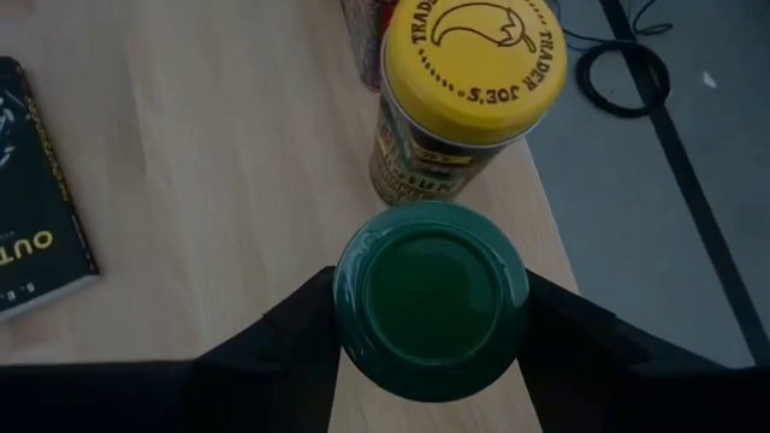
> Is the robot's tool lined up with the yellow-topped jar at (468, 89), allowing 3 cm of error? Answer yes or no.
no
